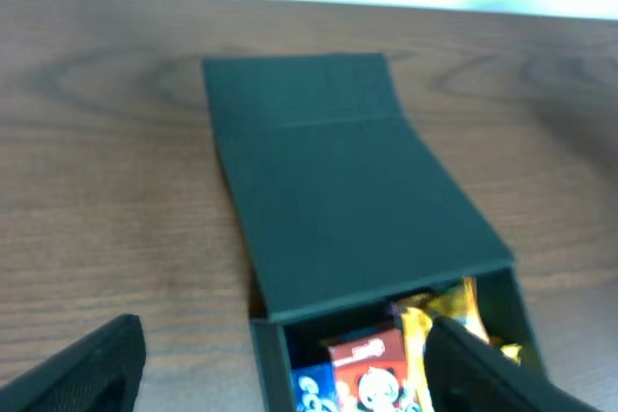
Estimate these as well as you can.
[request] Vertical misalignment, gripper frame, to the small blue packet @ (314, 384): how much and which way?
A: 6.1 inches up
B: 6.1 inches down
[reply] B
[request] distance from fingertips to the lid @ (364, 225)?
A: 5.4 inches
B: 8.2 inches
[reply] B
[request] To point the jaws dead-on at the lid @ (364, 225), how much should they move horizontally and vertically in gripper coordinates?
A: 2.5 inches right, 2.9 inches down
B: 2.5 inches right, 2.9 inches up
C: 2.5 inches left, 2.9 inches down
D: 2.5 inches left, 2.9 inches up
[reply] A
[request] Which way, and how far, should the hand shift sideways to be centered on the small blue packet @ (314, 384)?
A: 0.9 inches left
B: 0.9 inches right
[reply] B
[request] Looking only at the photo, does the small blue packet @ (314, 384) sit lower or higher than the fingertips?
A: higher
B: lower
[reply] B
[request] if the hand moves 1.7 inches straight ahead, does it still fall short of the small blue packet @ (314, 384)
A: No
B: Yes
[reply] B
